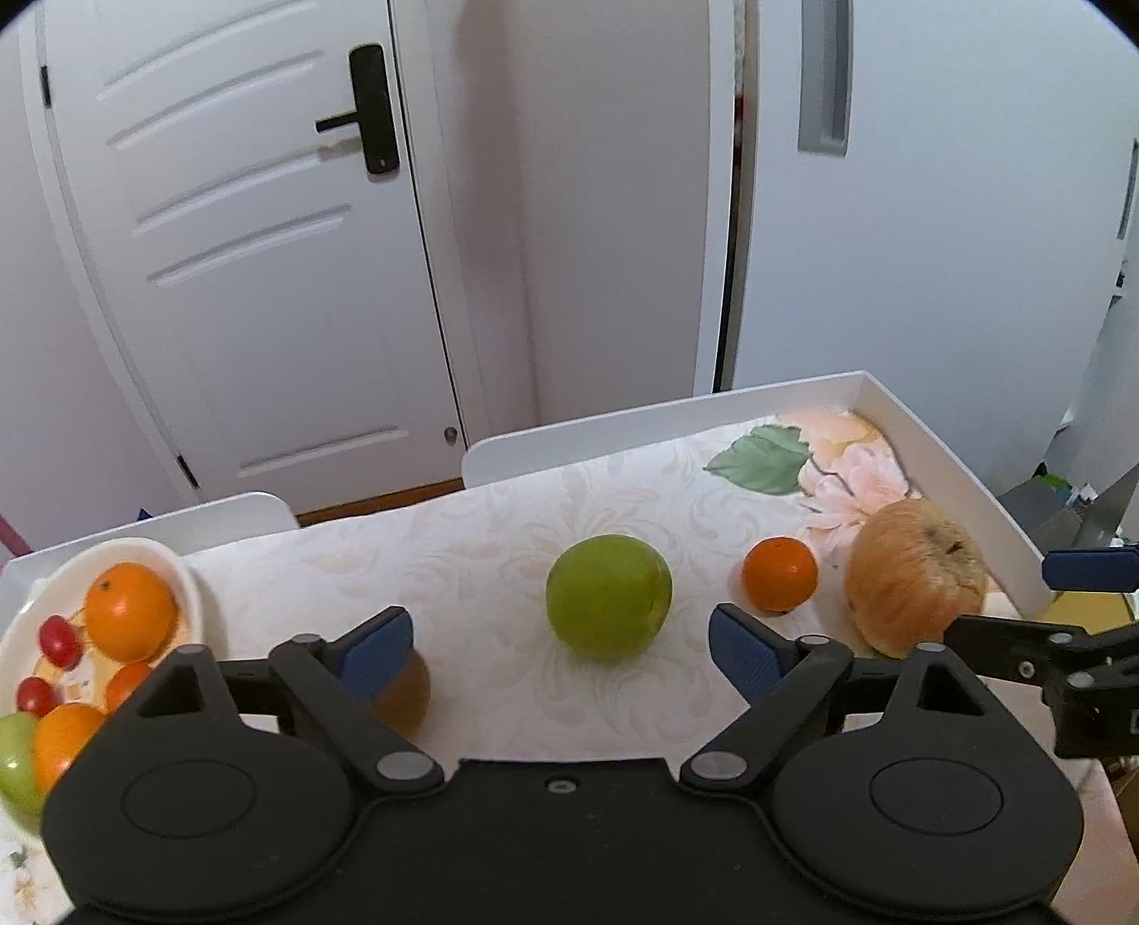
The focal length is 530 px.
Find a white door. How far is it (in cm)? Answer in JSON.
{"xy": [271, 250], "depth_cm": 87.9}
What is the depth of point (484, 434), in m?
1.34
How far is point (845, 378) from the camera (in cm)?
31.2
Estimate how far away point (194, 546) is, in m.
0.27
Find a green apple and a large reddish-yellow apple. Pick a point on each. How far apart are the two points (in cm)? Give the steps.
Green apple: at (609, 596), depth: about 20.0 cm
Large reddish-yellow apple: at (915, 575), depth: about 17.5 cm
Difference in the image plane: about 12.2 cm
Depth difference = 20.0 - 17.5 = 2.5 cm
Distance = sqrt(difference in the image plane^2 + depth difference^2) = sqrt(12.2^2 + 2.5^2) = 12.5 cm
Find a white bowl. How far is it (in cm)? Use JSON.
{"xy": [187, 584], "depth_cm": 22.2}
